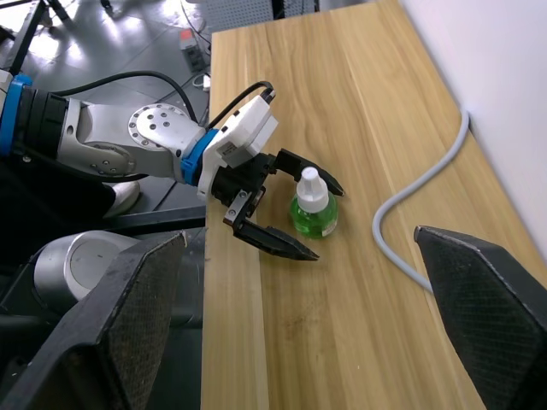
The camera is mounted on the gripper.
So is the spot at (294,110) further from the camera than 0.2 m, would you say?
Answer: yep
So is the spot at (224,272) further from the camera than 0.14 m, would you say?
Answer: yep
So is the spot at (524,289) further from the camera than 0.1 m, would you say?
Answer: nope
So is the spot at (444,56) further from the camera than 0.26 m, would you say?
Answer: yep
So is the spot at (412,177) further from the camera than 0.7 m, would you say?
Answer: nope
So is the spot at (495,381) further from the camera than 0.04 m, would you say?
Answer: yep
